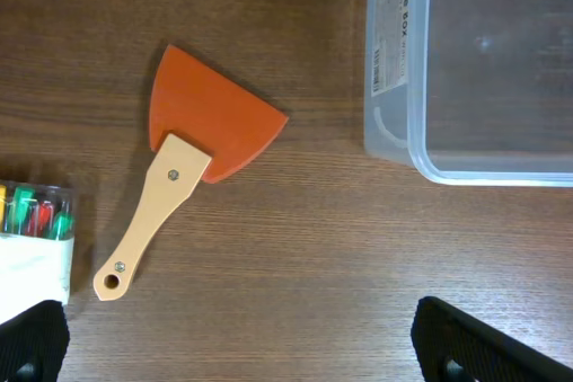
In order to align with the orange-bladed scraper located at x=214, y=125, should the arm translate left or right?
left
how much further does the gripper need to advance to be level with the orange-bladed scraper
7.0 inches
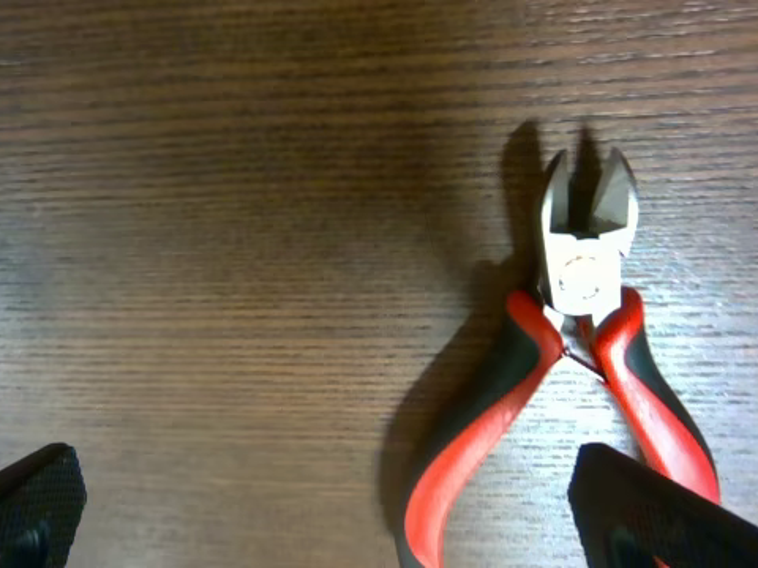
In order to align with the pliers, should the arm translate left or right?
right
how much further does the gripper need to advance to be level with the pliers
0.5 inches
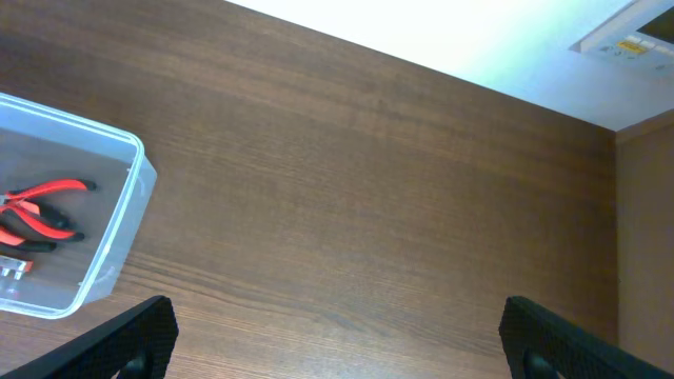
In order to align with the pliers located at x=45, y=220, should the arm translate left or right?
left
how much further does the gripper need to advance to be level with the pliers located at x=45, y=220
10.2 inches
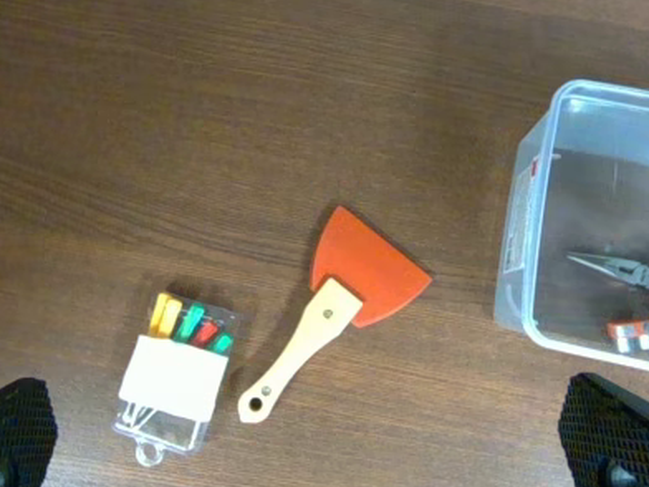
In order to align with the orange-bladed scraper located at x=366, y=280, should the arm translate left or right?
right
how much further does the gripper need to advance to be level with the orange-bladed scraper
11.7 inches
